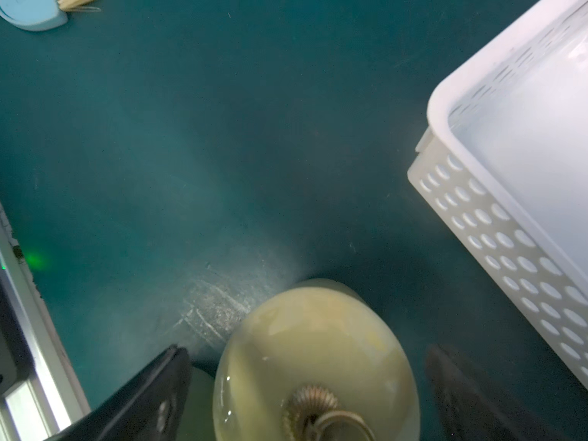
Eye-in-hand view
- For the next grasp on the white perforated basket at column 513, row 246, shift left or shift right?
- Right
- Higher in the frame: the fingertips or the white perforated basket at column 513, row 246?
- The white perforated basket at column 513, row 246
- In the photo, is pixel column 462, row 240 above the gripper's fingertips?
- Yes
